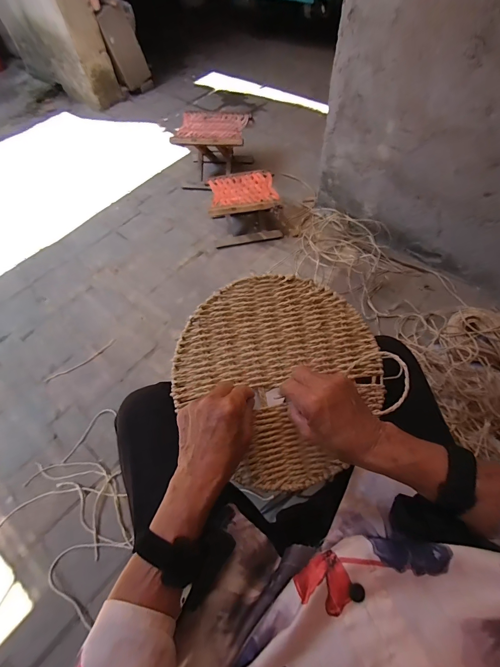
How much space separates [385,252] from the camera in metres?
1.299

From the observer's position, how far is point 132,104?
2168 millimetres

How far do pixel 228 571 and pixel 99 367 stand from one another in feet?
2.864

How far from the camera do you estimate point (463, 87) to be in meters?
0.834

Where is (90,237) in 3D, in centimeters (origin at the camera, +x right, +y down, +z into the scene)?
(-72.1, -43.5, 143.0)

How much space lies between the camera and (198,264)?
1309 millimetres

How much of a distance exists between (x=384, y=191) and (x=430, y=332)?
539 mm

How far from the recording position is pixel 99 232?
1.452 meters

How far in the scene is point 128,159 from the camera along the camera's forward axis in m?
1.921

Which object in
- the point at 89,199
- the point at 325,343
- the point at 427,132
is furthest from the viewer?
the point at 89,199

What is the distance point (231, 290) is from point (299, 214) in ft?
3.544

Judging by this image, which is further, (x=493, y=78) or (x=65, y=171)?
(x=65, y=171)

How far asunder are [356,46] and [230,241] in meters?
0.732

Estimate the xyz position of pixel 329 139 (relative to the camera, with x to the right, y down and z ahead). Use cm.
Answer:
(29.3, -71.3, 116.4)

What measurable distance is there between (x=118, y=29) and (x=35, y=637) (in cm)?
289.7

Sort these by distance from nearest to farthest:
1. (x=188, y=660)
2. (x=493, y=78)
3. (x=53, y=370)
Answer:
(x=188, y=660)
(x=493, y=78)
(x=53, y=370)

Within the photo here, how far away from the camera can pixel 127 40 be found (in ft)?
6.669

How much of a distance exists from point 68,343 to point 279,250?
889 millimetres

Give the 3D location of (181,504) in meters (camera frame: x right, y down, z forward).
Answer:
(-0.066, 0.165, 0.306)

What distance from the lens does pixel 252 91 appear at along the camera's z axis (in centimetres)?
230.9

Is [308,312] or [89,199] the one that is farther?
[89,199]

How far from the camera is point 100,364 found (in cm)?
105.8

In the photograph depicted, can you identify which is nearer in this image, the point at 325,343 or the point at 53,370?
the point at 325,343
